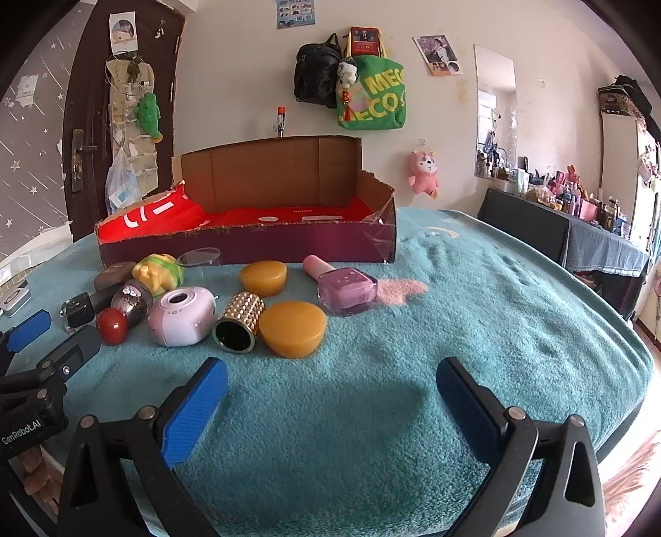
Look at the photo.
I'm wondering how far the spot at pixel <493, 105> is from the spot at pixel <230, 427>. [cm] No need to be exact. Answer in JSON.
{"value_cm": 169}
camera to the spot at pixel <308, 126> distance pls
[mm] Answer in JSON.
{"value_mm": 1099}
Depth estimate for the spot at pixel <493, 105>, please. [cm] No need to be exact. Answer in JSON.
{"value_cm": 94}
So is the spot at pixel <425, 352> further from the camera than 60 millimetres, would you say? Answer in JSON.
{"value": true}
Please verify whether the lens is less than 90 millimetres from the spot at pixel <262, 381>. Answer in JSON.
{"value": false}
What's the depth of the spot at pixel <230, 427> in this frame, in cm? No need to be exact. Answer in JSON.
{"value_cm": 9}
